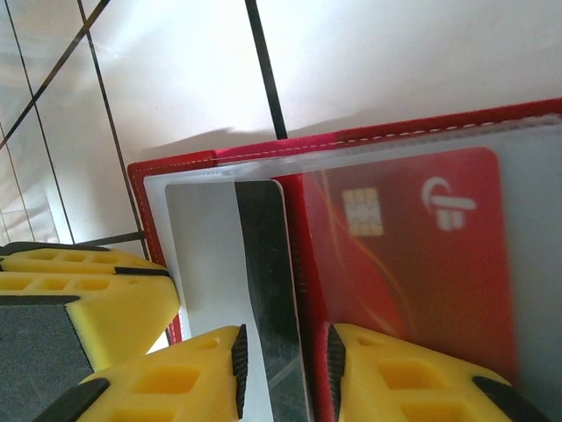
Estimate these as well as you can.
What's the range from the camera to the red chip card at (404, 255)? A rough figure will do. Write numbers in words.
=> Three inches.
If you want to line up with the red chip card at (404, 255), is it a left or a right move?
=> Right.
